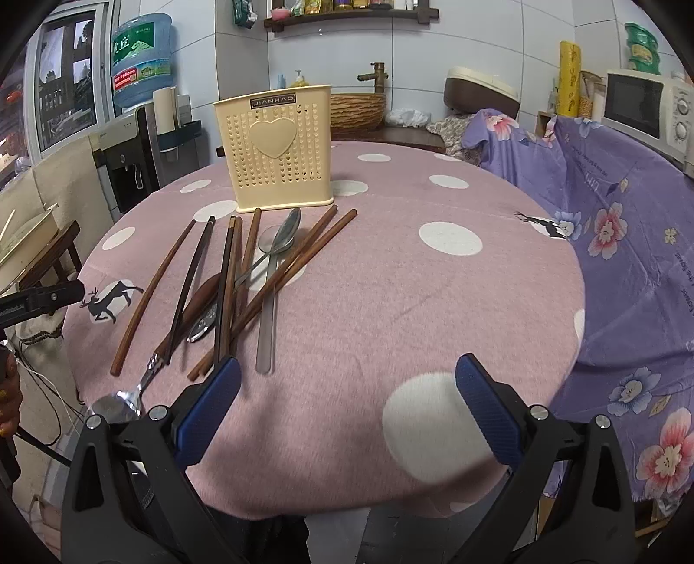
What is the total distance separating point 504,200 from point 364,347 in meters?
0.356

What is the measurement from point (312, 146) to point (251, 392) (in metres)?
0.264

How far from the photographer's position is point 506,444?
0.199ft

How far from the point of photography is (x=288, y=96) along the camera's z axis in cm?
23.7

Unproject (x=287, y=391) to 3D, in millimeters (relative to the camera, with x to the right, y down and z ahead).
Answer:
(-34, 64, 142)

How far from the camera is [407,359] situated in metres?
0.158

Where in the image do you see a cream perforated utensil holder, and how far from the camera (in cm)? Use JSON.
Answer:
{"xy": [277, 147], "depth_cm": 27.8}

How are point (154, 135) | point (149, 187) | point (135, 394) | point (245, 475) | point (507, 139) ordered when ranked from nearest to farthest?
1. point (245, 475)
2. point (135, 394)
3. point (507, 139)
4. point (154, 135)
5. point (149, 187)

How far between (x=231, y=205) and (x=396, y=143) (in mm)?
534

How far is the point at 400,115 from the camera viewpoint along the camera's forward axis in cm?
94.4

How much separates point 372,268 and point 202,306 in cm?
14.5

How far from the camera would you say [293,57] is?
0.896 metres

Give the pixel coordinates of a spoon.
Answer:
(116, 405)

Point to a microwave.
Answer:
(646,108)

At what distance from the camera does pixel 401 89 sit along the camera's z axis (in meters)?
0.926

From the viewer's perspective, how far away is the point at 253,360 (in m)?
0.158

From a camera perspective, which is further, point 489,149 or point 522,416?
point 489,149

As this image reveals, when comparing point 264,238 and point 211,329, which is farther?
point 264,238

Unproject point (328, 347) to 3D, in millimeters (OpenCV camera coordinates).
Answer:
(-12, 43, 166)

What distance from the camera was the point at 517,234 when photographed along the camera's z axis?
0.277 metres
